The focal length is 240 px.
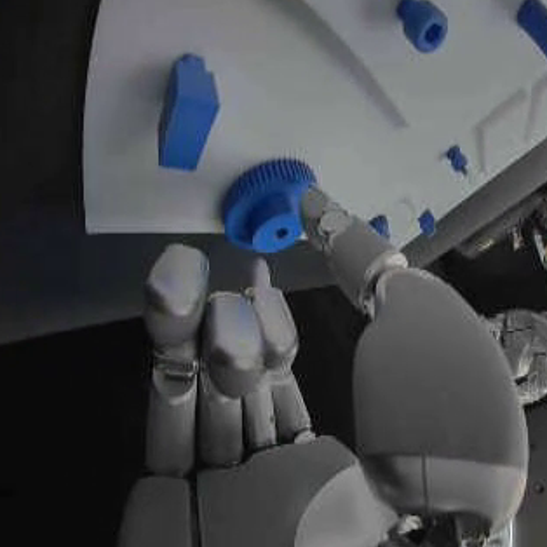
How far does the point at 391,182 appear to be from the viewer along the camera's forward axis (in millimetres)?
174

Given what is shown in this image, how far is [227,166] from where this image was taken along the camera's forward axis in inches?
4.44

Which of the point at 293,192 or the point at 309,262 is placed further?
the point at 309,262

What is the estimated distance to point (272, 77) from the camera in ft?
0.27

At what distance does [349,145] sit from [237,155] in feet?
0.21

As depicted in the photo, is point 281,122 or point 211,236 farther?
point 211,236

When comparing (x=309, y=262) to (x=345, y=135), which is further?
(x=309, y=262)

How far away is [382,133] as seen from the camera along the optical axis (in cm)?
12.5

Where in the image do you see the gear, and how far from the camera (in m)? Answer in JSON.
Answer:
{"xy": [265, 202], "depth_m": 0.125}

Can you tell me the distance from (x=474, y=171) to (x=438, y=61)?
0.19 meters

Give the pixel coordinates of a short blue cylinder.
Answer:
[420,21]

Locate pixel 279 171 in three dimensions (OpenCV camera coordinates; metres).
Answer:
(0.002, -0.042, 0.117)

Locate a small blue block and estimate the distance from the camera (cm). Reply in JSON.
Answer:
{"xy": [187, 112], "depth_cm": 5.7}

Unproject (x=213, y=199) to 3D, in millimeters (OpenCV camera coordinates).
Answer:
(-33, -33, 128)

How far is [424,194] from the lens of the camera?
0.21m

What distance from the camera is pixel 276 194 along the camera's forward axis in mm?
124

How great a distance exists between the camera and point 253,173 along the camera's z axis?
0.12 meters

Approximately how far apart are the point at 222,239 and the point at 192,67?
10.8 centimetres

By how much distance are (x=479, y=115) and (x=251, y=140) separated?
0.17 m

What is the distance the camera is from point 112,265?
14.1 cm
